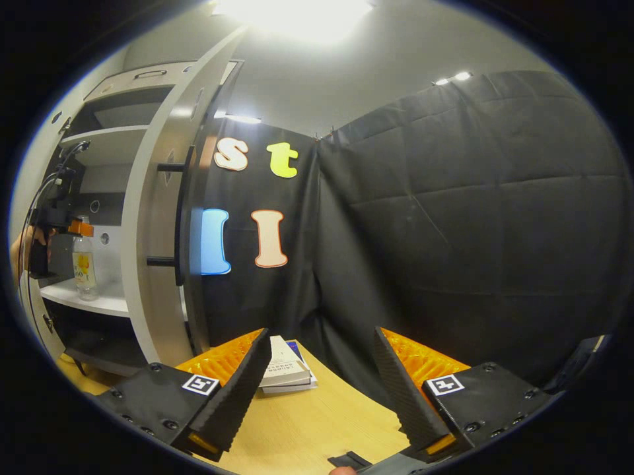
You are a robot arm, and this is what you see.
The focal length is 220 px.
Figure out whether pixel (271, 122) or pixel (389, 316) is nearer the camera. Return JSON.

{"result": "pixel (389, 316)"}

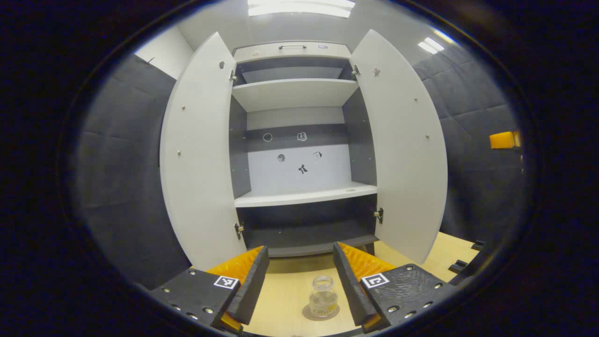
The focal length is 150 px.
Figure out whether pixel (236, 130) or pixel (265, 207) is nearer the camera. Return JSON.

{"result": "pixel (236, 130)"}

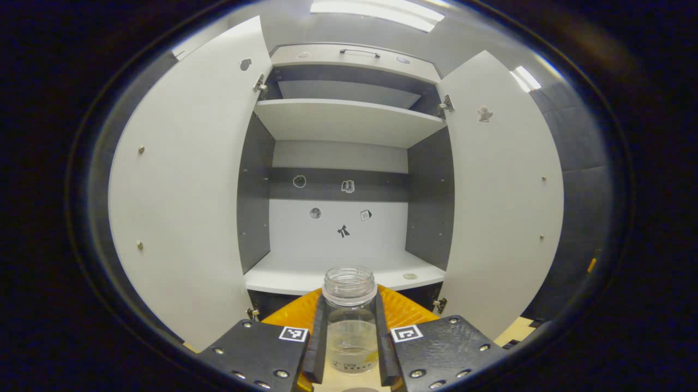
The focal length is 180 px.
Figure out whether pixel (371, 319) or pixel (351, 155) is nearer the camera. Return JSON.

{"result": "pixel (371, 319)"}

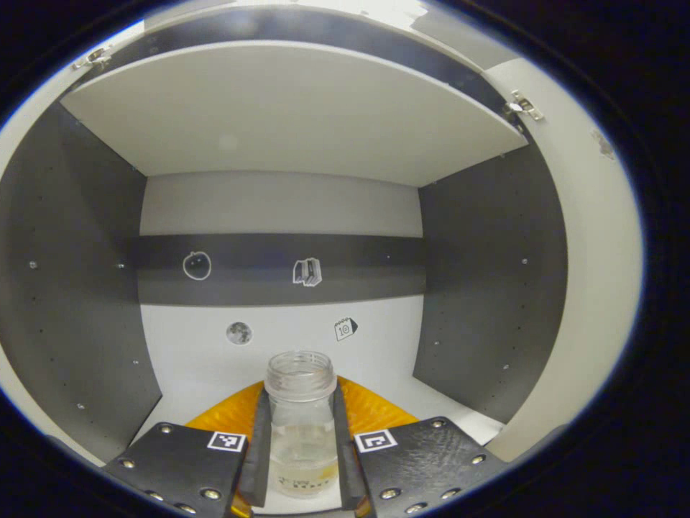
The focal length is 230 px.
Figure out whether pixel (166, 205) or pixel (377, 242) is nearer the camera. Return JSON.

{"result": "pixel (166, 205)"}

